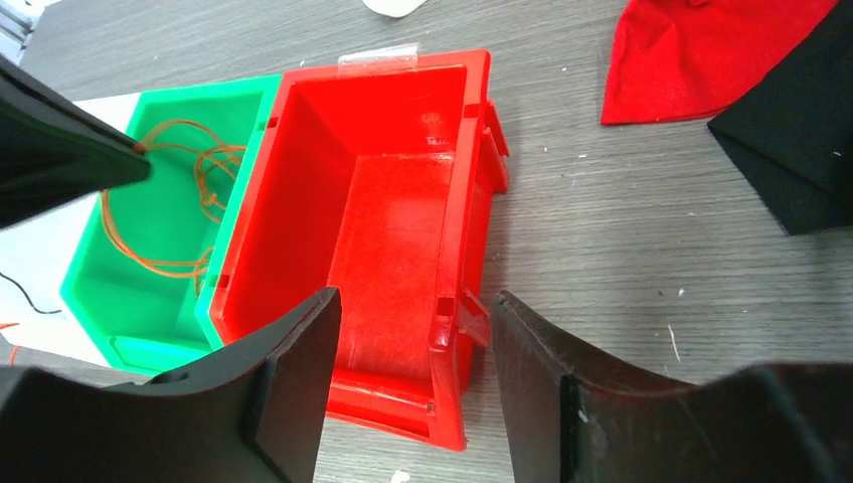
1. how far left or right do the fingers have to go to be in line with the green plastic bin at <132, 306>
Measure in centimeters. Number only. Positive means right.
-18.8
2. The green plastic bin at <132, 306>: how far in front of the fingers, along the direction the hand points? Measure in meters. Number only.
0.071
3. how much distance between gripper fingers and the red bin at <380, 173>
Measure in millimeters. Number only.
161
